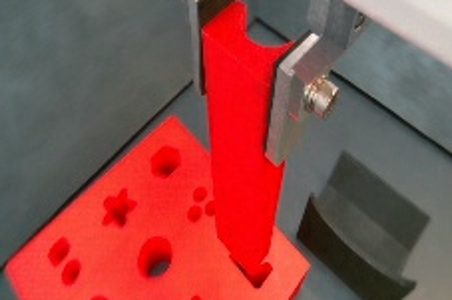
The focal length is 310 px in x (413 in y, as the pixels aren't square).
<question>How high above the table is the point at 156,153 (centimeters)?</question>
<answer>About 4.7cm.</answer>
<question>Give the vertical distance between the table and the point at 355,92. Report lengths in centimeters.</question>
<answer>About 0.0cm.</answer>
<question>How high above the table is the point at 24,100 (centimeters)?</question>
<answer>About 8.6cm.</answer>
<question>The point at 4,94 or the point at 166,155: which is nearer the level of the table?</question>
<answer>The point at 166,155.</answer>
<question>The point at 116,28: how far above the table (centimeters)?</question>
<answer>About 8.7cm.</answer>
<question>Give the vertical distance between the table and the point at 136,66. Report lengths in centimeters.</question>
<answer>About 5.2cm.</answer>
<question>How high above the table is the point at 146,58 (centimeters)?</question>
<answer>About 5.2cm.</answer>
